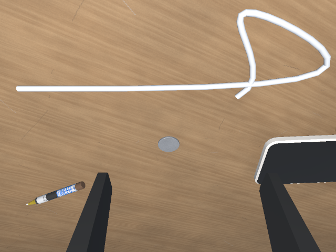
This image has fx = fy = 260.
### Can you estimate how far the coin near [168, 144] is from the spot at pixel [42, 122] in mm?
Somewhere around 122 mm.

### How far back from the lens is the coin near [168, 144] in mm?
Roughly 265 mm.

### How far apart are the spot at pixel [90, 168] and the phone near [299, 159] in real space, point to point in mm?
Somewhere around 229 mm.

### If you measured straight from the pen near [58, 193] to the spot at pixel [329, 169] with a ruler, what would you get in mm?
It comes to 315 mm.

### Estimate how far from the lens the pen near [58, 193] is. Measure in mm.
315 mm, roughly.

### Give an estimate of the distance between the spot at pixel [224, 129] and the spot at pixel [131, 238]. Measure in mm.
It comes to 276 mm.

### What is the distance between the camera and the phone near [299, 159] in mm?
Depth: 277 mm.

